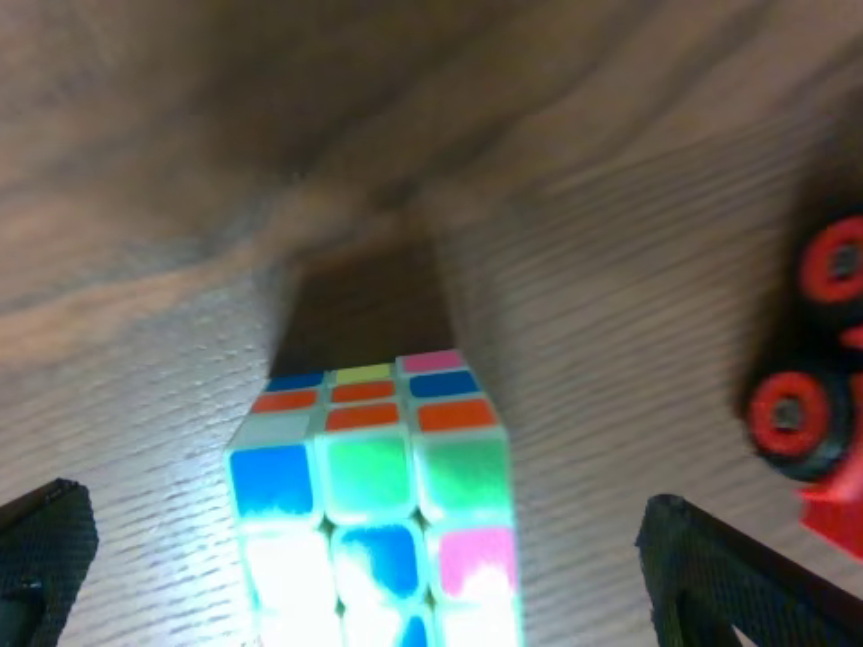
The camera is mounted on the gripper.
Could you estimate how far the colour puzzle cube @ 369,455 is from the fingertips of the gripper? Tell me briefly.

About 22 millimetres.

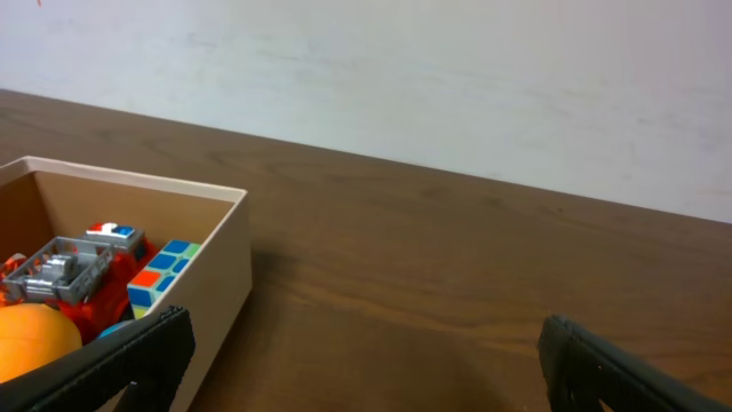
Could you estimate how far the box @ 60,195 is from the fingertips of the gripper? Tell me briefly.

About 325 millimetres.

